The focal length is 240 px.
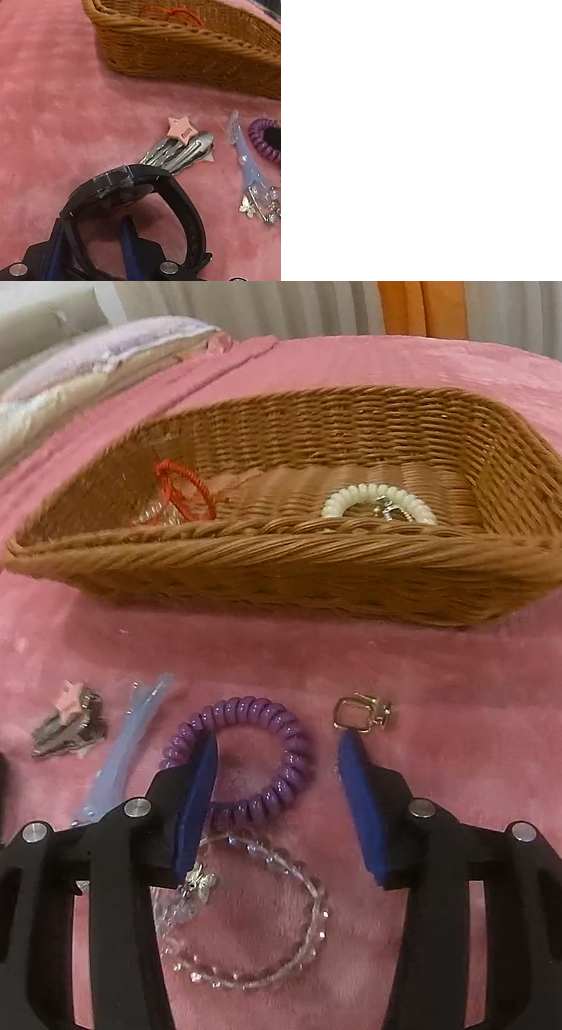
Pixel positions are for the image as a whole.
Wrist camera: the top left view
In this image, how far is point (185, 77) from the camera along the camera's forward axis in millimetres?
212

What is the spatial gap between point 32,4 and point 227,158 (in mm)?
362

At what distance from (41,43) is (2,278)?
232 mm

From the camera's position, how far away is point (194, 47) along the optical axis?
0.167m

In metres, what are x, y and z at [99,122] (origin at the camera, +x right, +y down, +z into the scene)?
(-0.028, -0.013, 0.163)

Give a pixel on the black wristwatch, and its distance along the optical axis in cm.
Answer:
(133, 189), 10.3 cm

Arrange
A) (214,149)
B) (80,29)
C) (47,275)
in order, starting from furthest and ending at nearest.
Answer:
(80,29), (214,149), (47,275)

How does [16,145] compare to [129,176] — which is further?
[16,145]

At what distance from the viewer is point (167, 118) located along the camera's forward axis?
7.13 inches

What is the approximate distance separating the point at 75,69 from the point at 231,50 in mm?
134

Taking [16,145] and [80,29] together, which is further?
[80,29]

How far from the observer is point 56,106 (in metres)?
0.164

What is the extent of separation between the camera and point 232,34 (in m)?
0.332

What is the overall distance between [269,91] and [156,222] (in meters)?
0.209

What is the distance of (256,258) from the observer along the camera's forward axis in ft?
0.394

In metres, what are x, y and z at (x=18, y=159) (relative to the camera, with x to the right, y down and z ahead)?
(-0.072, 0.010, 0.128)

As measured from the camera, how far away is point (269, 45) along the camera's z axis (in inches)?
11.93

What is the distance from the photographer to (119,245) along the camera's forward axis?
0.110 meters
